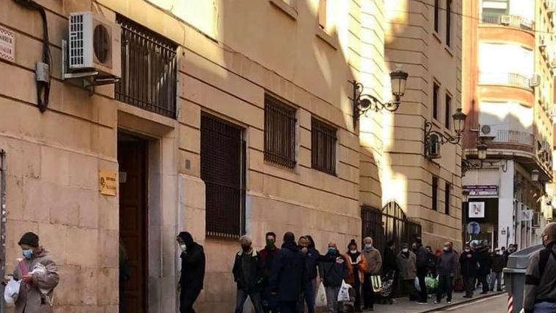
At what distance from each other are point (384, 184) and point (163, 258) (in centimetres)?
1693

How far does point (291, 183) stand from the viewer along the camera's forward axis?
20.4 meters

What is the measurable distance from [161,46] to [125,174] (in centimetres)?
209

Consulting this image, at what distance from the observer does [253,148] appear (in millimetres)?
18469

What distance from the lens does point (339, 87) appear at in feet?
78.3

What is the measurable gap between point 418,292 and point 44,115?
1707cm

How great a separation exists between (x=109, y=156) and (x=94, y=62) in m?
1.74

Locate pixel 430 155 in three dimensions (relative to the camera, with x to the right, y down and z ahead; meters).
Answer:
(4.96, -0.05, 32.10)

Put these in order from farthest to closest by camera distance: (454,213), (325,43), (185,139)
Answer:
(454,213) > (325,43) > (185,139)

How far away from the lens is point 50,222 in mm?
11835

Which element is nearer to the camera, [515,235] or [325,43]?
[325,43]

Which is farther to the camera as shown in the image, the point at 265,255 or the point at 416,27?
the point at 416,27

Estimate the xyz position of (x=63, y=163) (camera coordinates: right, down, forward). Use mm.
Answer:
(-2643, 91, 12159)

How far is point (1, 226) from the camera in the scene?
10772 millimetres

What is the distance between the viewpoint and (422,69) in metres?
31.4

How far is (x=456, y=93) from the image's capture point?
38.7 meters

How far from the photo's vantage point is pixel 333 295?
67.8 ft

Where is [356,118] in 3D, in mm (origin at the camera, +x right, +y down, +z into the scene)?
(2010, -977, 25165)

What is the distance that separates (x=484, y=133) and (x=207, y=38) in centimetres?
3324

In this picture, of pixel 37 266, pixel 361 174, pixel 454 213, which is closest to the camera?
pixel 37 266

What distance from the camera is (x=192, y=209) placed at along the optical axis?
51.9ft

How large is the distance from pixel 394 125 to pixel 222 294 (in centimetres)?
1516

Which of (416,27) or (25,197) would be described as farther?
(416,27)
